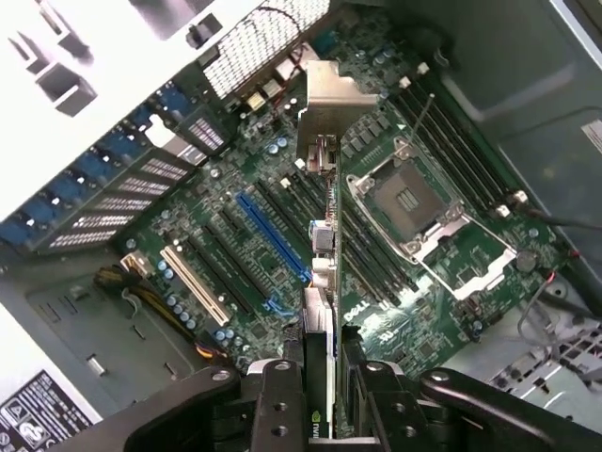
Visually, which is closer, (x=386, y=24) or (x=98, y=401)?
(x=98, y=401)

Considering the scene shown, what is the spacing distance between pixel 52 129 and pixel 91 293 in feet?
0.603

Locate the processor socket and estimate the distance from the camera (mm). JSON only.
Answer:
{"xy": [413, 201], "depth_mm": 340}

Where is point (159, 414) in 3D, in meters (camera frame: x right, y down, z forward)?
(-0.031, 0.041, 0.082)

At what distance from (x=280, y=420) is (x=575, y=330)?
39.7 centimetres

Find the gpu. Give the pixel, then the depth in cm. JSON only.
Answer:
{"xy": [322, 247], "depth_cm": 15.3}

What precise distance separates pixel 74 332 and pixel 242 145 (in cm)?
19.8

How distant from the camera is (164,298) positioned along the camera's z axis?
340 millimetres

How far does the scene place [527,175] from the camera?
1.072ft

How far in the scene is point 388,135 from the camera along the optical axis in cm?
33.7

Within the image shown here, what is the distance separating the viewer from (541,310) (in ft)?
1.193

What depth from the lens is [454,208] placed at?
33.9cm

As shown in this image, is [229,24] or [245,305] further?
[245,305]

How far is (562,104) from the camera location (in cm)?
24.1

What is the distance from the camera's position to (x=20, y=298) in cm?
20.9

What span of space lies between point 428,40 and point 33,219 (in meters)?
0.326

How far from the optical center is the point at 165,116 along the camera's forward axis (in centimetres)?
22.6

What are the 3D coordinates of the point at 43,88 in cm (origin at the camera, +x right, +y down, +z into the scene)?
(-21.9, -12.1, 31.3)

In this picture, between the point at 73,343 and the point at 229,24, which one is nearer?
the point at 229,24
